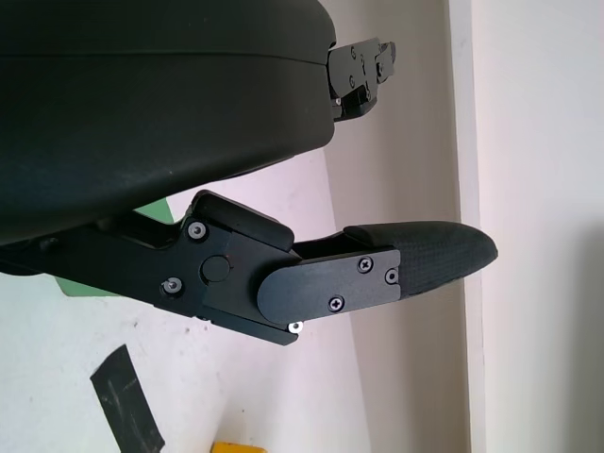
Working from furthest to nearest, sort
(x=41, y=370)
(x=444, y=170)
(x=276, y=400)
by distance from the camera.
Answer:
(x=444, y=170) > (x=276, y=400) > (x=41, y=370)

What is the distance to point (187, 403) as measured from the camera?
270 mm

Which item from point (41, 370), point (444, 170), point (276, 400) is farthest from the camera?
point (444, 170)

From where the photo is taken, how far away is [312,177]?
52.9cm

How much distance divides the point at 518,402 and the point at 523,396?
0.013 meters

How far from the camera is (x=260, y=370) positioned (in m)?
0.359

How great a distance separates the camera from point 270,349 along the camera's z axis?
14.81 inches

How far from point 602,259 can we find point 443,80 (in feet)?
0.980

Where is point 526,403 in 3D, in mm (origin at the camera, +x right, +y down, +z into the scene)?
(336, 269, 547)

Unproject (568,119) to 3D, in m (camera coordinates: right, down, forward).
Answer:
(0.315, -0.122, 0.432)

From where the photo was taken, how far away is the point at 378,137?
525 millimetres

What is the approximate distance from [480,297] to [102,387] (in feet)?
1.511

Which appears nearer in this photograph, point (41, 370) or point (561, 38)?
point (41, 370)

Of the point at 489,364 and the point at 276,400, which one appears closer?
the point at 276,400

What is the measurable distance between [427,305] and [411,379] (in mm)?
143

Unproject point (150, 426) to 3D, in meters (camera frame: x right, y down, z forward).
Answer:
(-0.098, 0.132, 0.239)

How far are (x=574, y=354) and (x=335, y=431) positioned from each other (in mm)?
345

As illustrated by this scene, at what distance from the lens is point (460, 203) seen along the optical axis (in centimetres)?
48.8

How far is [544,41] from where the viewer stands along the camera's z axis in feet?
1.377

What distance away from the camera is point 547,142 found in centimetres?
44.6

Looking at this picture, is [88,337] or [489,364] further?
[489,364]

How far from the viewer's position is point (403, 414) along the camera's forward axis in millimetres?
629

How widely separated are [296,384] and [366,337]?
220mm
